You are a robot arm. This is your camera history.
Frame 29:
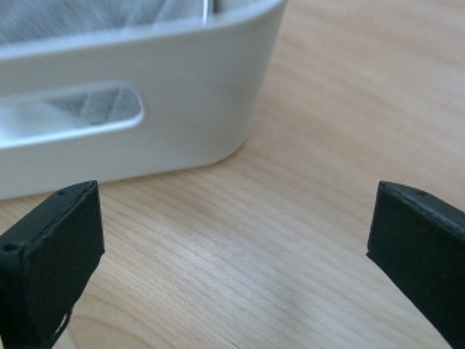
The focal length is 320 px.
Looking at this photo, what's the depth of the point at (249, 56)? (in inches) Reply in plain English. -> Maybe 4.7in.
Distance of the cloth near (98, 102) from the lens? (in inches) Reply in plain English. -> The depth is 7.6in.
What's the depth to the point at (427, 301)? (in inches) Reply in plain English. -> The camera is 3.1in from the point at (427, 301).
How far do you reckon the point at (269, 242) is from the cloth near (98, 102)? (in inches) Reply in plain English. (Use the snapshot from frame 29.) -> Around 5.3in, point to point.
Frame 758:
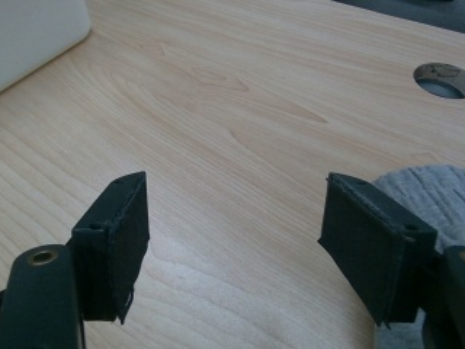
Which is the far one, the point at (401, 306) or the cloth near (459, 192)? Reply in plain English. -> The more distant is the cloth near (459, 192).
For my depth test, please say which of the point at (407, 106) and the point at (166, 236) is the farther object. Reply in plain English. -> Probably the point at (407, 106).
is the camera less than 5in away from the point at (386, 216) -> yes
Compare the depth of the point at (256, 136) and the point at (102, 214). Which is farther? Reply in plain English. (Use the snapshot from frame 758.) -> The point at (256, 136) lies farther out.
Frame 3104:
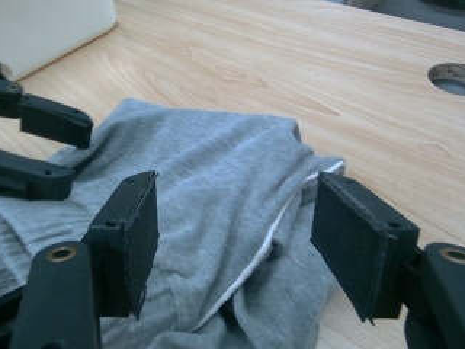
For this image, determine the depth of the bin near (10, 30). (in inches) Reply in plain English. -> Roughly 11.6in from the viewpoint.
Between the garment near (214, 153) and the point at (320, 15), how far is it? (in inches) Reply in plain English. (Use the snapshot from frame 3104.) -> Around 11.1in.
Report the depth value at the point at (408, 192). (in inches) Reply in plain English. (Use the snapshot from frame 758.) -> 6.7in from the camera.
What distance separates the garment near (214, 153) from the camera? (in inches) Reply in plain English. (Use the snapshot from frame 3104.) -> About 7.7in.
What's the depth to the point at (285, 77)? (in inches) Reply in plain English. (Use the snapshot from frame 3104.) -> 12.1in or so.
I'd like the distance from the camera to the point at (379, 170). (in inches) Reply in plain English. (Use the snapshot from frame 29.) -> Maybe 7.4in.
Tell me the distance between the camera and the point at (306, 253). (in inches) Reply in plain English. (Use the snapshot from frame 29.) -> Roughly 6.3in.
